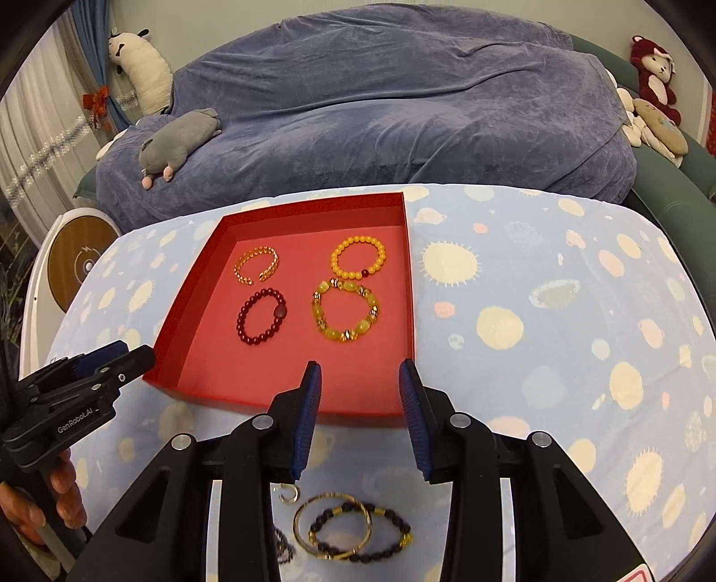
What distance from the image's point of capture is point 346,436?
197mm

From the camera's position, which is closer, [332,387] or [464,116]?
[332,387]

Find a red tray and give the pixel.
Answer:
(187, 308)

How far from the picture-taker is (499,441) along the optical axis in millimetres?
72

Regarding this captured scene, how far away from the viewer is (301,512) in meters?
0.16

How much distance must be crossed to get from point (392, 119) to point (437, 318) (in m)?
0.74

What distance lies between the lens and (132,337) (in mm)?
293

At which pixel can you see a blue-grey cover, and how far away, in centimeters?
(380, 111), 75.9 centimeters

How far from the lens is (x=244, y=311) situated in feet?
0.93

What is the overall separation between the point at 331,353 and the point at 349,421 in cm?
6.5

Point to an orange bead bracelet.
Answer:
[359,255]

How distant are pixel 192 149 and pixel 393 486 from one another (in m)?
1.25

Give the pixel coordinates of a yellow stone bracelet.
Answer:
(345, 310)

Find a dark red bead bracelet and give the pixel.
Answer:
(261, 315)

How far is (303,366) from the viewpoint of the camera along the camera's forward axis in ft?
0.79

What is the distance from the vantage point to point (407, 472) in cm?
17.4

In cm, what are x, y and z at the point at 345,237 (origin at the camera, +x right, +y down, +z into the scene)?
(-1.7, -7.7, 33.2)

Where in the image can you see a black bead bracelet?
[354, 527]

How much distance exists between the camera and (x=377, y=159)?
0.72m

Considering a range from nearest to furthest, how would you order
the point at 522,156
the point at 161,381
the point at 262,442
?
the point at 262,442 → the point at 161,381 → the point at 522,156

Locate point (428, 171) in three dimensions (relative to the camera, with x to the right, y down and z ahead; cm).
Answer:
(19.8, -37.6, 72.8)

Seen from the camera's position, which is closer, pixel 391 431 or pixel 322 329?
pixel 391 431

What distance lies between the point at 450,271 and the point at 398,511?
229mm
